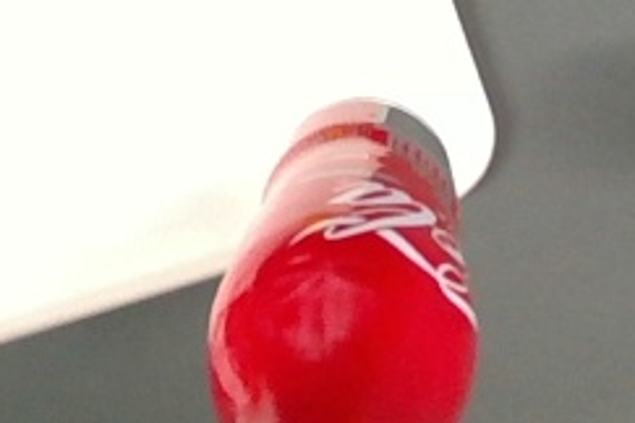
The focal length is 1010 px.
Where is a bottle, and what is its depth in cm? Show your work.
Pixel: (343, 335)
Edge pixels: (218, 412), (458, 418)
Span in the image = sqrt((458 - 218)**2 + (418 - 412)**2) = 240 px
Actual span ~ 3.9 cm
Distance from the camera = focal length * actual span / span in the image = 1010 * 3.9 / 240 = 16.4 cm
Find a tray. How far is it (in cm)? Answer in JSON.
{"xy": [40, 14], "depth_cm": 41.8}
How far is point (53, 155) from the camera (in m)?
0.436
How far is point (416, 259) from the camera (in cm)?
17.0
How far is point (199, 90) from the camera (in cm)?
42.0
